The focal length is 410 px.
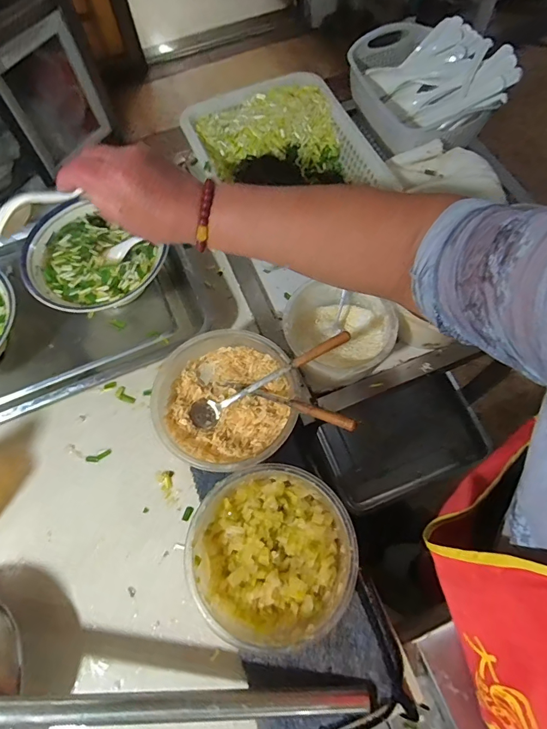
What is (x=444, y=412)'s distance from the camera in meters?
1.000

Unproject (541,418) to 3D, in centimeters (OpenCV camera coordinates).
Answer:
(15.5, 3.1, 23.8)

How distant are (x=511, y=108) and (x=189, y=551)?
911 mm

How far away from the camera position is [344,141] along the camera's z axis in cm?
66.3

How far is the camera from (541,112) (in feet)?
2.588

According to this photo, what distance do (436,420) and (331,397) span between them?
21.69 inches

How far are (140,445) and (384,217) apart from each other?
396 millimetres

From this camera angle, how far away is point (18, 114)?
1.648 metres

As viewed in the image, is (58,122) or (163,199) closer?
(163,199)

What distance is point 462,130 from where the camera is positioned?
25.47 inches

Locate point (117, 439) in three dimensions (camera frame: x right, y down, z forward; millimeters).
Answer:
(-202, 97, 536)

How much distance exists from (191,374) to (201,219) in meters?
0.186

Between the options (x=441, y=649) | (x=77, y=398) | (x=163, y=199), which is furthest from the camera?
(x=77, y=398)

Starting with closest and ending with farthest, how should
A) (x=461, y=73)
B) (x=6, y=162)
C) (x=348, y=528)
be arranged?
(x=348, y=528) → (x=461, y=73) → (x=6, y=162)

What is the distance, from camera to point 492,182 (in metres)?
0.621

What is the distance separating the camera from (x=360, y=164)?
2.095 ft

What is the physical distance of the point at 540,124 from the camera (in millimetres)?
815

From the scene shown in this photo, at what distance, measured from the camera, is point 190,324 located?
0.592 m

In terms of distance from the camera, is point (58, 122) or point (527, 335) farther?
point (58, 122)

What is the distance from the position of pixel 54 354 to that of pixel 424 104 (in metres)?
0.743

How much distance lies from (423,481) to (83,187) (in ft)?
2.723

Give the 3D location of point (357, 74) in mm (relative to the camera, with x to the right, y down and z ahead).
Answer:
(142, -489, 696)

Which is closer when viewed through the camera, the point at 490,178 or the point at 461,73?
the point at 490,178
